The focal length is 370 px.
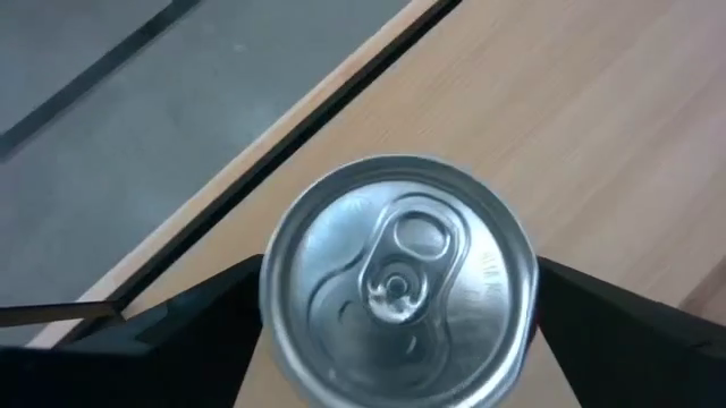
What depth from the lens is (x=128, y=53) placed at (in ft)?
4.148

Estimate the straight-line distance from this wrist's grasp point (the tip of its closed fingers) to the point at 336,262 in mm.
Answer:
28

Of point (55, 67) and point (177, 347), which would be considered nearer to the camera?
point (177, 347)

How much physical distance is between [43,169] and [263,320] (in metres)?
1.541

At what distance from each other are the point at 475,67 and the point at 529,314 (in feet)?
0.545

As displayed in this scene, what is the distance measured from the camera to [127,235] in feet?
3.717

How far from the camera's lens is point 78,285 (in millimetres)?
1116

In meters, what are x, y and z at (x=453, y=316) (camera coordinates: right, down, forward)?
(0.020, 0.025, 0.084)

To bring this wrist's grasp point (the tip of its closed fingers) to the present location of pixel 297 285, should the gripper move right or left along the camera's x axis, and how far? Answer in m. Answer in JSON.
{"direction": "left", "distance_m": 0.026}

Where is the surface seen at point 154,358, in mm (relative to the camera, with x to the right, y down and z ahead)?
(-32, 23, 56)

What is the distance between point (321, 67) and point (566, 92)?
3.541 feet

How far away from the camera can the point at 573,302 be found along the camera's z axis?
8.4 centimetres

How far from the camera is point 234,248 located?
197mm

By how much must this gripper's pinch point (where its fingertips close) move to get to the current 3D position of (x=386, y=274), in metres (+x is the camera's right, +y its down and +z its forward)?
(-0.005, -0.003, -0.023)

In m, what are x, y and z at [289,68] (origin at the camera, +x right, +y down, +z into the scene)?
(-0.248, -0.452, 1.191)

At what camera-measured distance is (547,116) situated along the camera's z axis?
20.2cm

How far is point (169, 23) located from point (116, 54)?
217mm

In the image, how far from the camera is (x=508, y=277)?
8.5cm

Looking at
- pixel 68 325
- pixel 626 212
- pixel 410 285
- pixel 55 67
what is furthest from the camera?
pixel 55 67

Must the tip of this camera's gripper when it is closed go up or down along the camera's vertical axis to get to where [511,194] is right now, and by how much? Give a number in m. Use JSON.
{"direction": "up", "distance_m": 0.026}

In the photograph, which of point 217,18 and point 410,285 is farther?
point 217,18

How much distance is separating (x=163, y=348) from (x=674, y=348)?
3.27 inches

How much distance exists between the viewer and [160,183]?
1.158m

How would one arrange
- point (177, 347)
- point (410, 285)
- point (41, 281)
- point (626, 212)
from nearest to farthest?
point (177, 347) → point (410, 285) → point (626, 212) → point (41, 281)

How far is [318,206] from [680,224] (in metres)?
0.198

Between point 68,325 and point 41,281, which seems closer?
point 68,325

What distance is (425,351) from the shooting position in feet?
0.272
